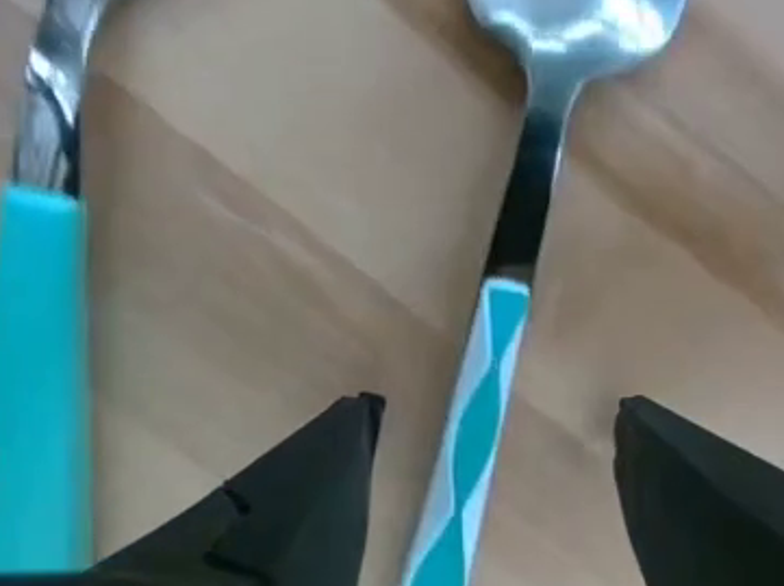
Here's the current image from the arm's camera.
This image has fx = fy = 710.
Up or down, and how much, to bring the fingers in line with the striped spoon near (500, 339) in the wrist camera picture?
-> 1.6 cm up.
